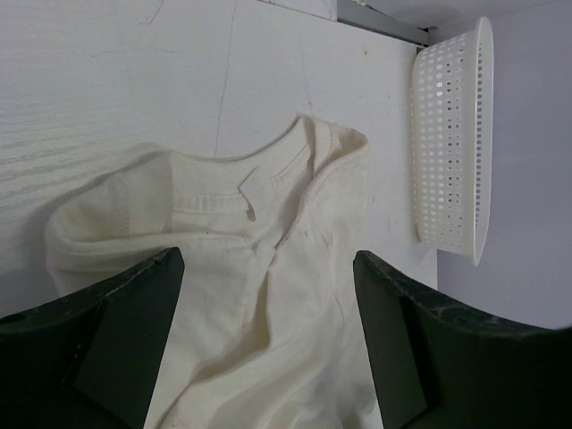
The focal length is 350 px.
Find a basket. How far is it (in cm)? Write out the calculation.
Position in the image: (451, 79)
Edges: (450, 251), (452, 38)
Apparent span = √((452 − 450)² + (251 − 38)²) = 213 px
Physical span ≈ 29.5 cm
Depth = focal length × physical span ÷ apparent span = 350 × 29.5 ÷ 213 = 48.5 cm
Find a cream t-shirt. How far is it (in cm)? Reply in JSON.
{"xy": [266, 352], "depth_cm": 21.8}
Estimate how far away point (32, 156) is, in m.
0.12
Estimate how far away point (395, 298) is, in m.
0.10
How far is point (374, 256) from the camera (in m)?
0.14
